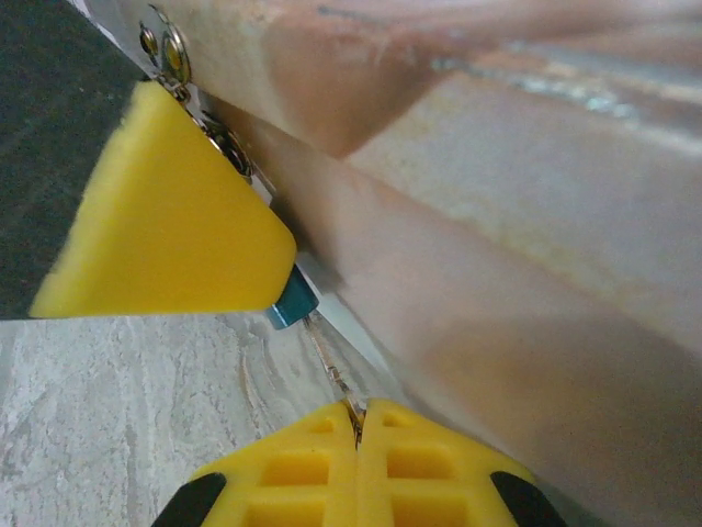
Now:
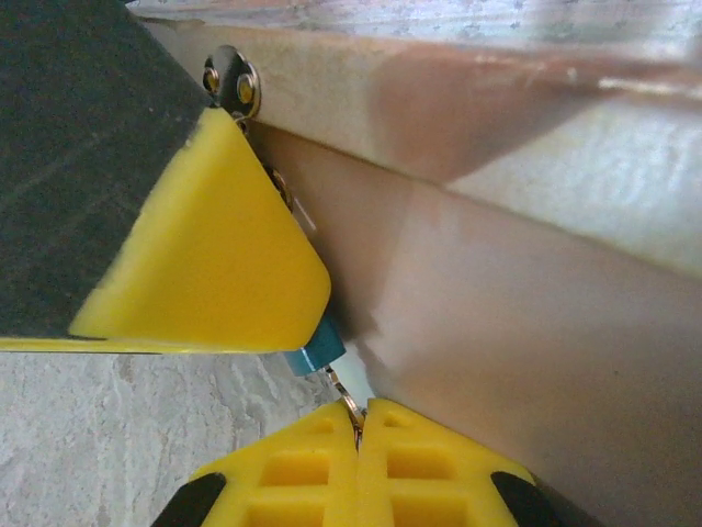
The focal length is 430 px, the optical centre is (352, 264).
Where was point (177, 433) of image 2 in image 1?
[188, 356]
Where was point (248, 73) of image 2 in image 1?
moved
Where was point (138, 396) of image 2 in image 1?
[149, 328]
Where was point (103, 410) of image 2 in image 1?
[119, 343]
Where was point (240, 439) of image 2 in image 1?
[246, 356]
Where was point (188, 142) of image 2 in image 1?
moved
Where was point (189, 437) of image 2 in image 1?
[199, 359]
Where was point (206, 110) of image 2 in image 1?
moved
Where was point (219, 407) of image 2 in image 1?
[225, 329]
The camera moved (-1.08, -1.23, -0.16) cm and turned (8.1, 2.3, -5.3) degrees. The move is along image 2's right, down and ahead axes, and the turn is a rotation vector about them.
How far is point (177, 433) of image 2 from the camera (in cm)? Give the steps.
Match in image 1: (188, 356)
Lens distortion: small
With the camera's turn undone = (188, 356) rotated by (-8.1, -2.3, 5.3) degrees = (150, 407)
Disparity in x = 150 - 177 = -27 px
Pixels from centre = 150 - 352 = -202 px
Depth = (focal length * move right - pixels from centre * move ahead) / disparity = (430 * (-1.08) - (-202) * (-0.16)) / (-27) = (-464.4 - 32.32) / (-27) = -496.72 / (-27) = 18.4 cm
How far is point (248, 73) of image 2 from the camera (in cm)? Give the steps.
Match in image 1: it moved, so can't triangulate
Depth by eye ~ 6.7 cm
